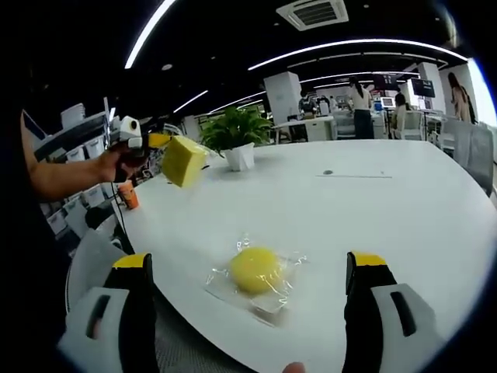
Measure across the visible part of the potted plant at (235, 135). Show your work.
True size ~ 26.2 cm
Edges: (223, 153), (253, 111)
Apparent size = sqrt((253 - 223)**2 + (153 - 111)**2) = 52 px
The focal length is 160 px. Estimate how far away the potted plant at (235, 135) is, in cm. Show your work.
Distance from the camera = focal length * true size / apparent size = 160 * 26.2 / 52 = 80.6 cm
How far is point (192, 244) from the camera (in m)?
0.379
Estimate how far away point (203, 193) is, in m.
0.698
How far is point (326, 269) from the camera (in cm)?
22.2
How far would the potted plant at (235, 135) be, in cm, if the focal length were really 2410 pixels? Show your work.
Distance from the camera = focal length * true size / apparent size = 2410 * 26.2 / 52 = 1214.3 cm
